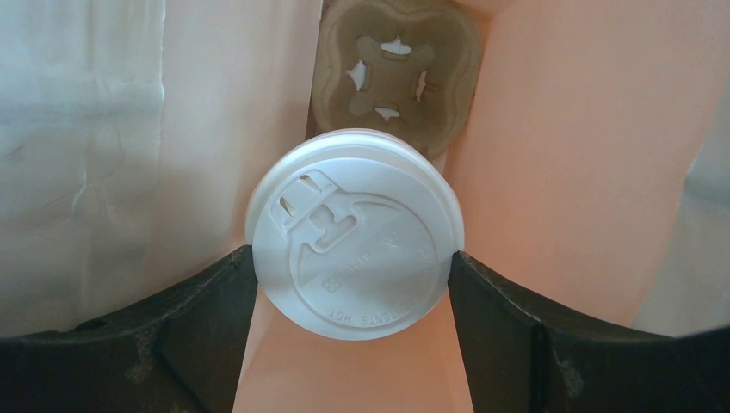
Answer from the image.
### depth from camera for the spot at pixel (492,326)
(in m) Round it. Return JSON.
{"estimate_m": 0.10}

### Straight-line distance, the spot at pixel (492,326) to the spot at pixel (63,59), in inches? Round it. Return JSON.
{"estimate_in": 5}

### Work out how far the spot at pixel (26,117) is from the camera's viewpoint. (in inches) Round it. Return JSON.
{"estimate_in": 3}

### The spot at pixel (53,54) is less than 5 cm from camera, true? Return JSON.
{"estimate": false}

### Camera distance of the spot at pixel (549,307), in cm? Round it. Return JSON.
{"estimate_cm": 9}

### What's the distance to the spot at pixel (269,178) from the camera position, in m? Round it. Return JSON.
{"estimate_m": 0.13}

